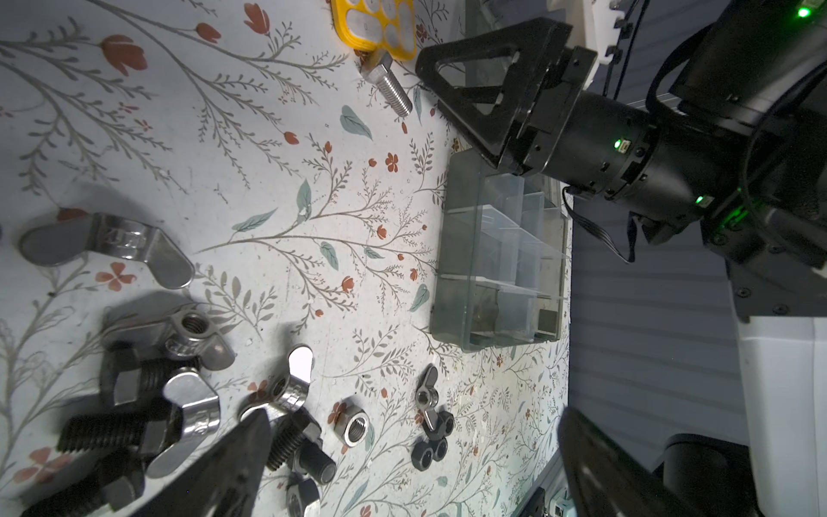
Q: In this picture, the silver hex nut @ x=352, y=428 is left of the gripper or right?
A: Left.
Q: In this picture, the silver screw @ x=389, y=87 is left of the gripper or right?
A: Left.
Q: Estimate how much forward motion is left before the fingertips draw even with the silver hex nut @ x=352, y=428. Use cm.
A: 8.6 cm.
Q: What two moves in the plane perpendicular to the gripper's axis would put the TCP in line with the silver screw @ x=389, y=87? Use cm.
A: 1.7 cm to the left, 9.8 cm up.
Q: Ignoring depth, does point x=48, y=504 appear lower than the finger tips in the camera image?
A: Yes.
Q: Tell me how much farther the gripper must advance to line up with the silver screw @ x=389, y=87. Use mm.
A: 215 mm.
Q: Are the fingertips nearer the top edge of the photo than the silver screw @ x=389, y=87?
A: No.
